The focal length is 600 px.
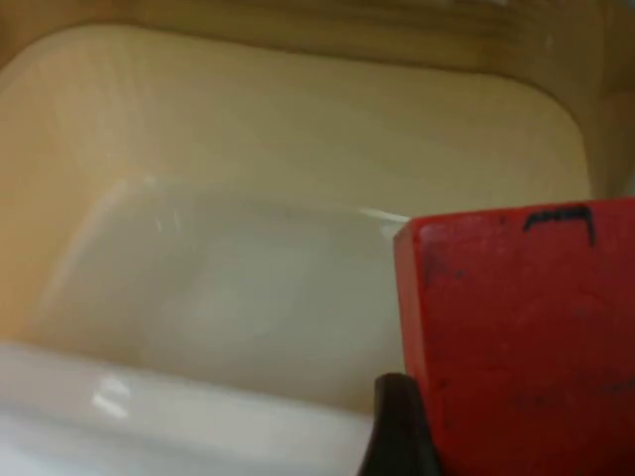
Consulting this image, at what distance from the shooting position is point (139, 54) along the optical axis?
1.251 feet

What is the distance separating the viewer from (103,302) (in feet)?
1.312

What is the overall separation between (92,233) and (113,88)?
0.344ft

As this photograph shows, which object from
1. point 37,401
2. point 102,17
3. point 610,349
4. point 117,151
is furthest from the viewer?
point 117,151

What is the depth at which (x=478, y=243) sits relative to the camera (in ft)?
0.325

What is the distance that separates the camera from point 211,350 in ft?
1.240

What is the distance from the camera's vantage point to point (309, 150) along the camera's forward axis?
40.6 centimetres

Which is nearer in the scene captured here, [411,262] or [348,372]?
[411,262]

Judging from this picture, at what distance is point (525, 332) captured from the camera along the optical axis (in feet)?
0.318

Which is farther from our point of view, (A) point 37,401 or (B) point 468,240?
(A) point 37,401

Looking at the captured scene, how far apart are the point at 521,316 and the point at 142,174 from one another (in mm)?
398

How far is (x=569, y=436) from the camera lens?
0.095m

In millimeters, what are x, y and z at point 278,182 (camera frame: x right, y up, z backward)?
(-28, 53, -438)

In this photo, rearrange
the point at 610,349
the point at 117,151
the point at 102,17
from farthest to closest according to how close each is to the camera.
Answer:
the point at 117,151
the point at 102,17
the point at 610,349

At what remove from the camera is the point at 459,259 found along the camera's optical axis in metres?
0.099

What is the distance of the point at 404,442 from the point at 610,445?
0.034m

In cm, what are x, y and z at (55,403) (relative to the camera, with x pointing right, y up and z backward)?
(-9.3, -5.3, -21.8)

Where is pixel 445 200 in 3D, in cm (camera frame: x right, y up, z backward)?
(8.7, 3.6, -40.5)

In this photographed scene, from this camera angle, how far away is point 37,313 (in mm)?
393

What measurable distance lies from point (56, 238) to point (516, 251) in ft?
1.241

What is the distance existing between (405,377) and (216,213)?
350 mm

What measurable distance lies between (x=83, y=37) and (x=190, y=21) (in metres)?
0.067
